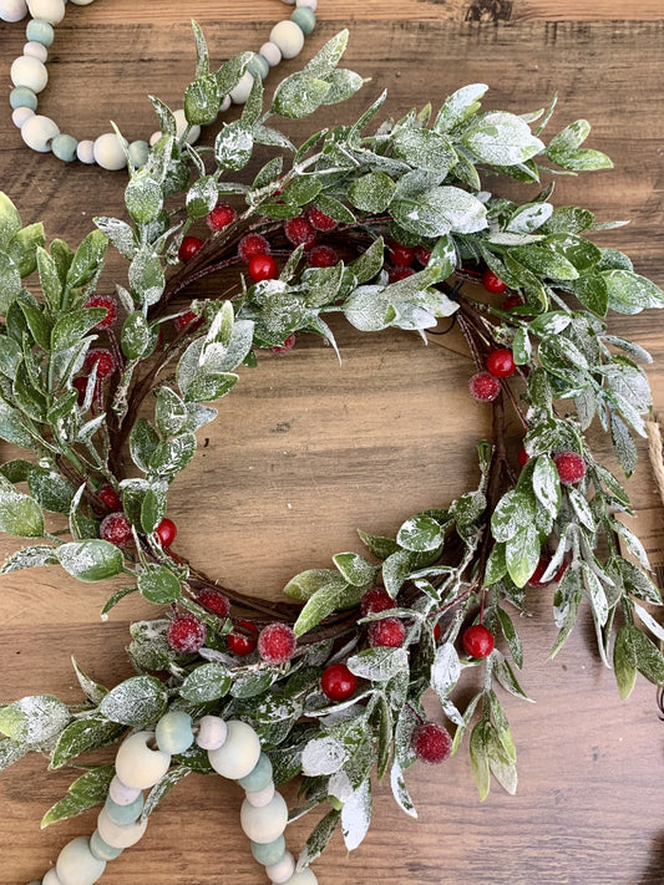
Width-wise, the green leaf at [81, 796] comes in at 0.011 m.
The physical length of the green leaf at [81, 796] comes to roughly 0.035 m.
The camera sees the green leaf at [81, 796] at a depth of 0.458 m.
